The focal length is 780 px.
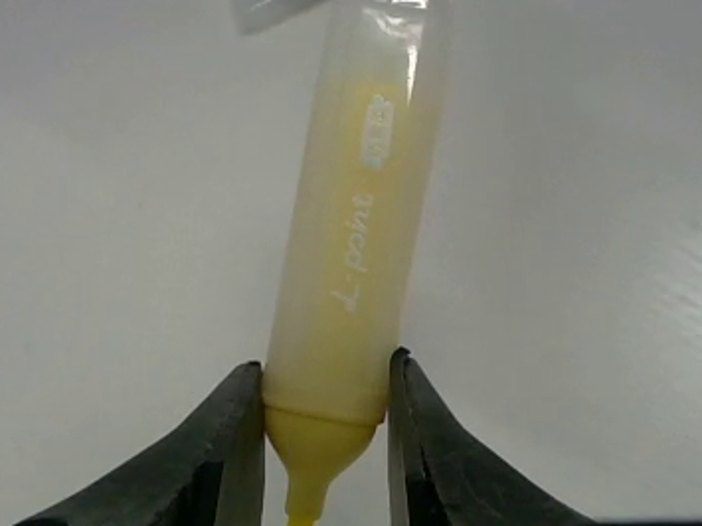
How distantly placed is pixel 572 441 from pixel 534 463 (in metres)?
0.014

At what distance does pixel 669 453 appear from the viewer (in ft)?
0.796

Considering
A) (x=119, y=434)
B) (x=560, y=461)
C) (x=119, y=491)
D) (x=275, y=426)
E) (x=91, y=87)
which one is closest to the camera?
(x=119, y=491)

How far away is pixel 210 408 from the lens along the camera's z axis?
4.60 inches

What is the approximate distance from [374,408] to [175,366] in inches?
7.02

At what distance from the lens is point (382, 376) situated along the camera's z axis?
142 millimetres

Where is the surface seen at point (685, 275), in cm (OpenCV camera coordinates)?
(10.9, 0.4, 25.3)

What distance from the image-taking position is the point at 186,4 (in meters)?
0.341

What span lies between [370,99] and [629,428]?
15.8 centimetres

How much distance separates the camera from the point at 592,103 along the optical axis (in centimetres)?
27.6

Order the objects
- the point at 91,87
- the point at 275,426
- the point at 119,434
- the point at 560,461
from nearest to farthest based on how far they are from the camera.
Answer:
the point at 275,426
the point at 560,461
the point at 119,434
the point at 91,87

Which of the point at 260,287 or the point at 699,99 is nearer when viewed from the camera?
the point at 699,99

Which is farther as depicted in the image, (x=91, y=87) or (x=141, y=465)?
(x=91, y=87)

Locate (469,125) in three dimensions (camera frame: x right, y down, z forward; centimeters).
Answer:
(4.4, -5.0, 28.8)

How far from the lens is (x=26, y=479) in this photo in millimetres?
313

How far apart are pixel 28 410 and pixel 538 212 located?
0.218 meters

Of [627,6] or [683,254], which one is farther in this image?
[627,6]

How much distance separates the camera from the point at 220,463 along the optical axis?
9.4 cm

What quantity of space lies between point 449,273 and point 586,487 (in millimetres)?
85

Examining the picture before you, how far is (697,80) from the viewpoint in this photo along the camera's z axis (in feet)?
0.874

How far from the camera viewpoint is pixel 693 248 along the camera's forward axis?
0.254m

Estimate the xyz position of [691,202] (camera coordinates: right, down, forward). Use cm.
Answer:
(11.3, -2.0, 25.8)

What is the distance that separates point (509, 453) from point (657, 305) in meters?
0.069
